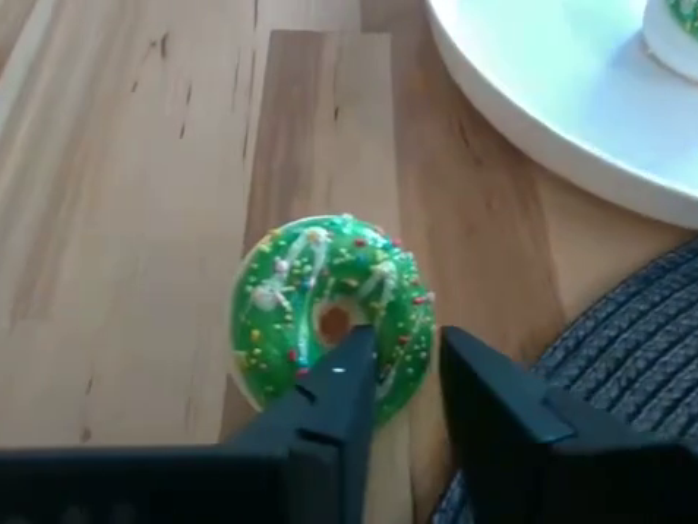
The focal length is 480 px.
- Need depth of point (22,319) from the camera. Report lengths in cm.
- I'd say 12.1 centimeters.
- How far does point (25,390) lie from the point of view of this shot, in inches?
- Around 4.5 inches.
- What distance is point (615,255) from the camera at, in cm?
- I'd estimate 13.1 centimeters.
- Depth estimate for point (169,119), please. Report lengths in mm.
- Around 151 millimeters.
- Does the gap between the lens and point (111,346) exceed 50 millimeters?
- Yes.
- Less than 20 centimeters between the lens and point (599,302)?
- Yes.
